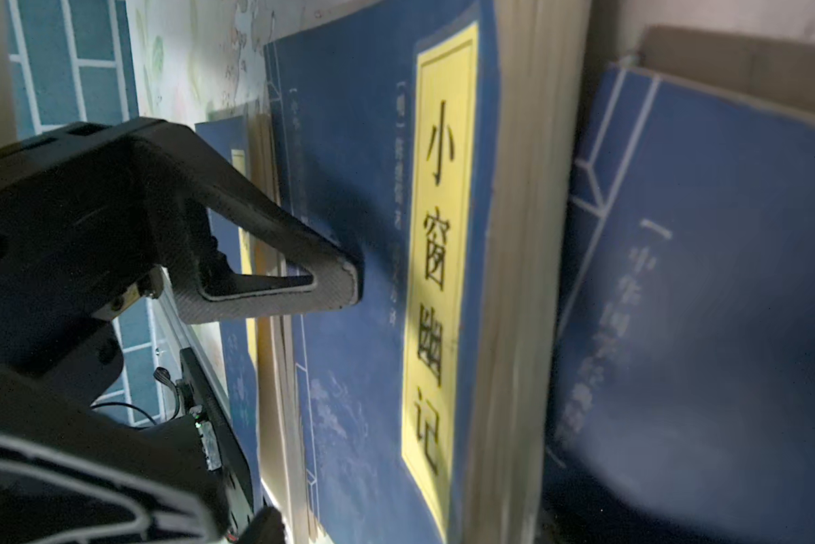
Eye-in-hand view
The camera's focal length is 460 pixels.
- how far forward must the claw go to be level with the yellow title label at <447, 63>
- 2.6 centimeters
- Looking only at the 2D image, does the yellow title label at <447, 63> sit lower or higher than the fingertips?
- higher
